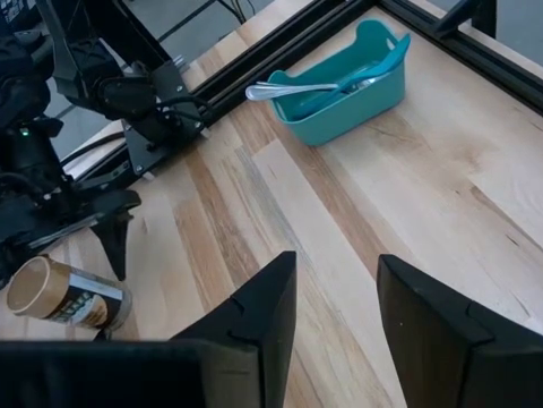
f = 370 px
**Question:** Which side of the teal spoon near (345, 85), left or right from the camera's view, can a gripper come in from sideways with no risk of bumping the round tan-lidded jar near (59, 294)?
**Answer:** right

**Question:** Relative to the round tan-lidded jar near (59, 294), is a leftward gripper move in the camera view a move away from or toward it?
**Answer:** toward

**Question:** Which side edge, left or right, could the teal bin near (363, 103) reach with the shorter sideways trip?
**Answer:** right

